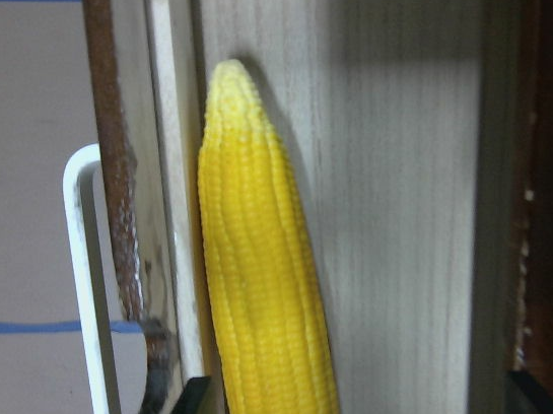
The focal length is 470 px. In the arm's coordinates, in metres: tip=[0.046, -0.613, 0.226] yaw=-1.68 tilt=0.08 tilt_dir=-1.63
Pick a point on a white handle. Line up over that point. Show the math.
White handle: at (82, 165)
Going straight down, the gripper lands at: (330, 310)
Offset right in the picture ≈ -0.108 m
Offset up in the picture ≈ 0.077 m
Picture right, in the arm's axes = (cos(yaw), sin(yaw)) = (cos(-1.68), sin(-1.68)) = (-0.109, -0.994)
Picture up, in the arm's axes = (-sin(yaw), cos(yaw)) = (0.994, -0.109)
Move = offset right * picture right + offset up * picture up = -0.108 * (-0.109, -0.994) + 0.077 * (0.994, -0.109) = (0.088, 0.099) m
New position = tip + move = (0.046, -0.613) + (0.088, 0.099) = (0.134, -0.514) m
Length of the move = sqrt(0.088^2 + 0.099^2) = 0.132 m
Lined up before the move (within 0.02 m)? 0.132 >= 0.02, so no
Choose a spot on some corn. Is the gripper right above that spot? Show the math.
Corn: at (265, 295)
Going straight down, the gripper lands at: (330, 310)
Offset right in the picture ≈ -0.032 m
Offset up in the picture ≈ 0.019 m
Picture right, in the arm's axes = (cos(yaw), sin(yaw)) = (cos(-1.68), sin(-1.68)) = (-0.109, -0.994)
Picture up, in the arm's axes = (-sin(yaw), cos(yaw)) = (0.994, -0.109)
Move = offset right * picture right + offset up * picture up = -0.032 * (-0.109, -0.994) + 0.019 * (0.994, -0.109) = (0.022, 0.030) m
New position = tip + move = (0.046, -0.613) + (0.022, 0.030) = (0.068, -0.583) m
Length of the move = sqrt(0.022^2 + 0.030^2) = 0.037 m
Lined up (within 0.02 m)? 0.037 >= 0.02, so no
